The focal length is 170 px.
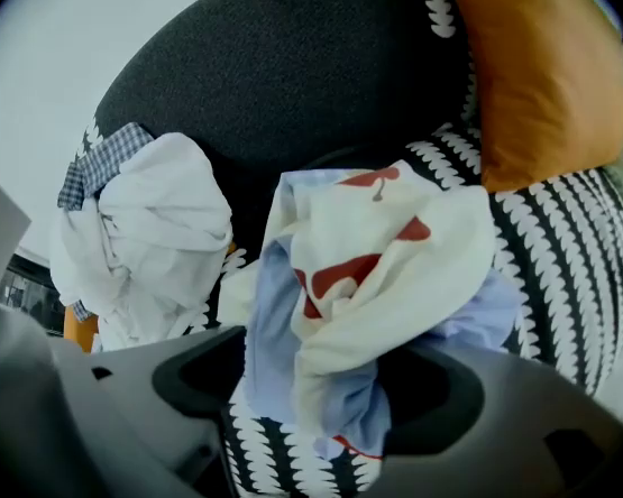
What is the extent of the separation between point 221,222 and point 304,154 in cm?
14.5

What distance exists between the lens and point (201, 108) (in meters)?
0.140

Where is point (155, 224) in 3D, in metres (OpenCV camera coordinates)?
(-0.170, -0.026, 0.144)

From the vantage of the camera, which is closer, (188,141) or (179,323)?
(188,141)

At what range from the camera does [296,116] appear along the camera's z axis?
0.175 metres

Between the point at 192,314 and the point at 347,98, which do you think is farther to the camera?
the point at 192,314

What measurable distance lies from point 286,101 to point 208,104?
93 millimetres

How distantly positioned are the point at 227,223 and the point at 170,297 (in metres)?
0.115

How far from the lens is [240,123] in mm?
168

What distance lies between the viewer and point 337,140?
21.0cm

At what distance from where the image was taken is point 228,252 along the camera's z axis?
232mm

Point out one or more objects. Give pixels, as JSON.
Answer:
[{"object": "black-and-white patterned fabric seat", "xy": [553, 265]}, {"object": "orange cushion", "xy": [541, 74]}]

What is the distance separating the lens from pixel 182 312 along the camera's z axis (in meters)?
0.184

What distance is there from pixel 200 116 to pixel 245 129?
5.8 centimetres

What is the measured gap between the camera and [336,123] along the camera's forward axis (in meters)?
0.190

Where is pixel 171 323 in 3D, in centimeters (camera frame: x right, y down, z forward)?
(-18.8, 10.1, 17.7)

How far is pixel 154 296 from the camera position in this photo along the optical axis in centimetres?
15.2
